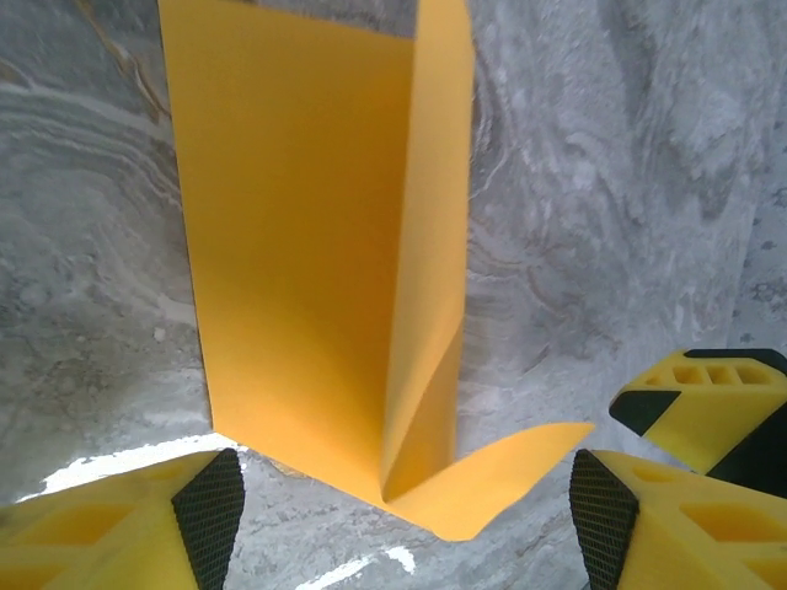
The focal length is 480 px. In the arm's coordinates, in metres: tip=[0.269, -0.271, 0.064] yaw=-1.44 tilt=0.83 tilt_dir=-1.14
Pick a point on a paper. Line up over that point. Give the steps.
Paper: at (324, 132)
Where the gripper would land: (270, 400)
Error right in the image ≈ 0.018 m
Error up in the image ≈ 0.068 m
Image right, in the arm's axes = (cos(yaw), sin(yaw)) = (cos(-1.44), sin(-1.44)) = (0.130, -0.991)
Image up, in the arm's axes = (-sin(yaw), cos(yaw)) = (0.991, 0.130)
Move = error right * image right + error up * image up = 0.018 * (0.130, -0.991) + 0.068 * (0.991, 0.130) = (0.070, -0.009) m
New position = tip + move = (0.269, -0.271) + (0.070, -0.009) = (0.339, -0.280) m
Length of the move = sqrt(0.070^2 + (-0.009)^2) = 0.071 m
Lined up before the move (within 0.02 m)? 0.071 >= 0.02, so no
